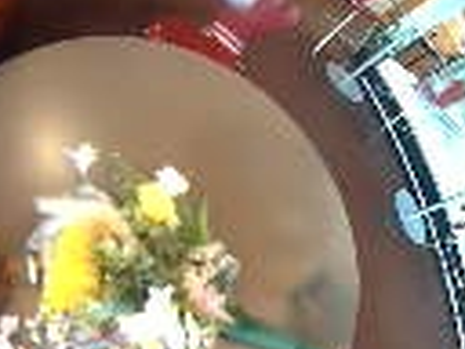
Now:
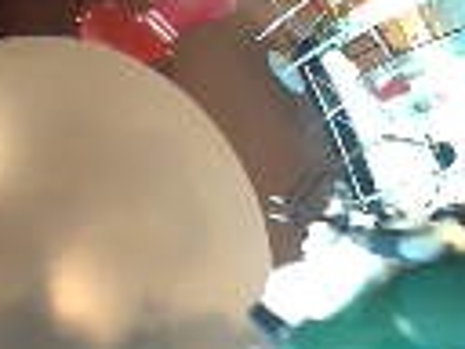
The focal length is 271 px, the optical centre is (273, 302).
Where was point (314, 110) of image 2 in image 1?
[374, 120]
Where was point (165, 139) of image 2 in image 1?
[254, 137]
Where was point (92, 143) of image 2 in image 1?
[188, 136]
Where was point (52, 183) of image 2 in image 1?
[153, 169]
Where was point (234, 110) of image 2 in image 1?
[297, 121]
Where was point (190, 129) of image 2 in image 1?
[276, 128]
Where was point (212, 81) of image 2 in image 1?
[275, 93]
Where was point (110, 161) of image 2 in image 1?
[207, 153]
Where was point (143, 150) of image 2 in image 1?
[235, 146]
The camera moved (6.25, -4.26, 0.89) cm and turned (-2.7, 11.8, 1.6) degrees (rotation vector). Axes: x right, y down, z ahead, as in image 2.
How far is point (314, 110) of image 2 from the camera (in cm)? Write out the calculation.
Same point in image 1: (374, 120)
Lens distortion: too large to triangulate
Depth ~ 274.1 cm
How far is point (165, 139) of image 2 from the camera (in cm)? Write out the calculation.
Same point in image 1: (254, 137)
Lens distortion: too large to triangulate
Depth ~ 46.8 cm
